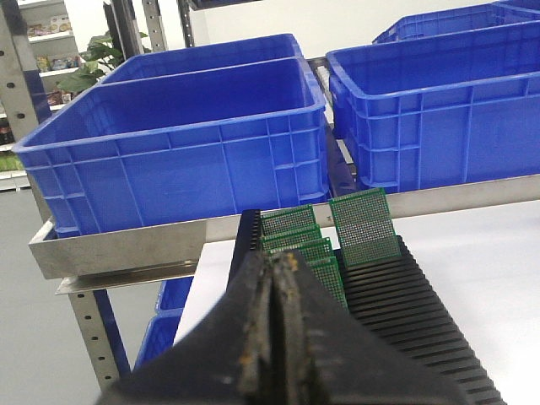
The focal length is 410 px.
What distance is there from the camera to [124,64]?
1012 mm

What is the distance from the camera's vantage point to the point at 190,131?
1.775 ft

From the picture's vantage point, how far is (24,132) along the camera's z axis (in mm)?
706

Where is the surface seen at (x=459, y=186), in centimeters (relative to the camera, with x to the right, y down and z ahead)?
(26.5, 0.4, 58.5)

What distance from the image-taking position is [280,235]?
1.311 feet

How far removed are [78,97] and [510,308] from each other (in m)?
0.72

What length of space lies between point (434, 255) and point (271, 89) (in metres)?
0.47

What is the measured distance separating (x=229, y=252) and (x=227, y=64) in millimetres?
678

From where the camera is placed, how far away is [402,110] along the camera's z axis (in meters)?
0.54

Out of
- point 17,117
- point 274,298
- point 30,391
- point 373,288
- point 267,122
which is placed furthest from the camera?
point 30,391

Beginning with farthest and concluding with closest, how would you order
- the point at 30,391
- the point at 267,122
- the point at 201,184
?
the point at 30,391, the point at 201,184, the point at 267,122

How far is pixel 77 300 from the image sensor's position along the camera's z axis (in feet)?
2.57

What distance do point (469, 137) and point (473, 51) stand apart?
0.33 meters

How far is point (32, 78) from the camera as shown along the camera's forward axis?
0.70 meters

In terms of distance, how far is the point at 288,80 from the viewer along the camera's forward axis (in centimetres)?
81.6

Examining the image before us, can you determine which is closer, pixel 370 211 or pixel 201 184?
pixel 370 211

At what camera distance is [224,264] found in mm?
540

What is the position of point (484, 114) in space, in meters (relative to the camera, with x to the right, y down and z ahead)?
(0.280, -0.091, 0.545)

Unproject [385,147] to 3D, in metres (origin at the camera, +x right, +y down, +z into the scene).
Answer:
(0.156, -0.050, 0.565)

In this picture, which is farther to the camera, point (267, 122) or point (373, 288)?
point (267, 122)

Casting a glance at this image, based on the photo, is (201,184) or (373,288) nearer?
(373,288)

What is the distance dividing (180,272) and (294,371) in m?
0.59

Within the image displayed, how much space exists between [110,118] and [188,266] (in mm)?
380
